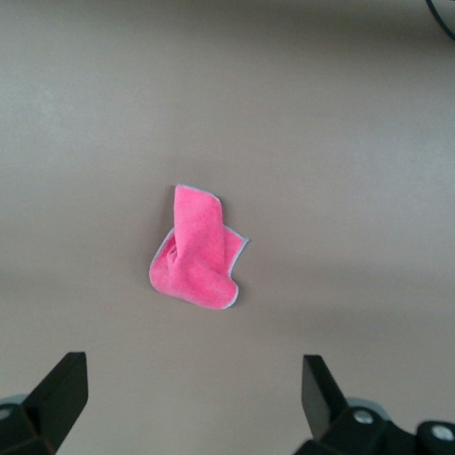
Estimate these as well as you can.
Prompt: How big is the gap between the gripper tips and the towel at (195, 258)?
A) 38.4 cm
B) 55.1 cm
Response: A) 38.4 cm

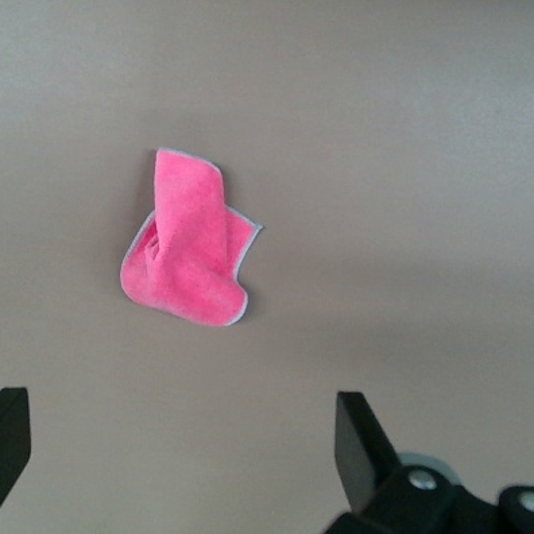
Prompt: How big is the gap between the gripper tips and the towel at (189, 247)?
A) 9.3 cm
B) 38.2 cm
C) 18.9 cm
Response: B) 38.2 cm

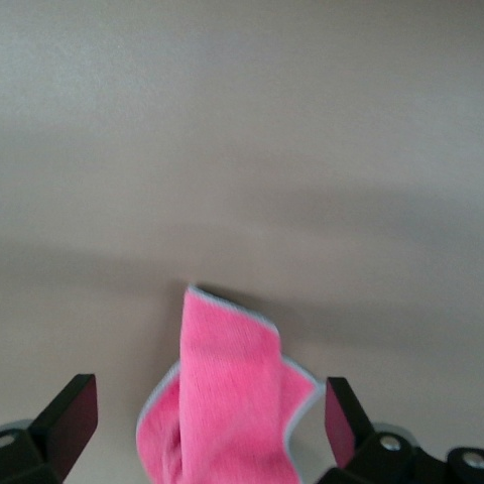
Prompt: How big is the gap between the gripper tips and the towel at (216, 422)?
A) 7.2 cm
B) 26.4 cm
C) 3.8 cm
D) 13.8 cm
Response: D) 13.8 cm

